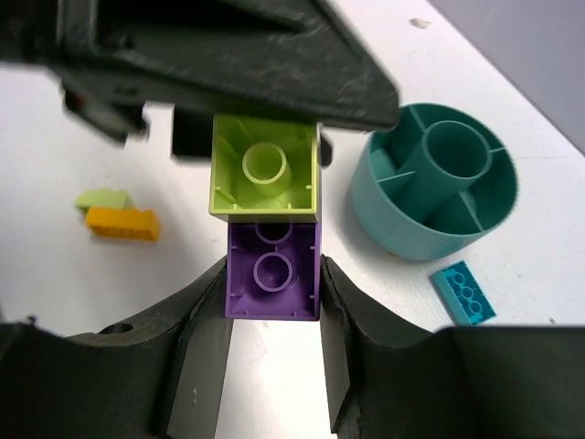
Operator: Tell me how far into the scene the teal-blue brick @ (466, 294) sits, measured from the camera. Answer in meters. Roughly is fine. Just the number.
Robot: 0.37
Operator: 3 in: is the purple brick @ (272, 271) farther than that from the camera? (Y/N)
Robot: Y
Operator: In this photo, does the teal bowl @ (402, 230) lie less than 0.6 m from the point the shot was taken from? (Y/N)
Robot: Y
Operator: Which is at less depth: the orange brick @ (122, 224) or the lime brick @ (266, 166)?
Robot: lime brick
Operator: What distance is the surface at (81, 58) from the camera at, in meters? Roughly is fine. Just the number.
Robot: 0.07
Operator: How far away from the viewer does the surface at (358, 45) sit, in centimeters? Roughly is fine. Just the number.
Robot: 10
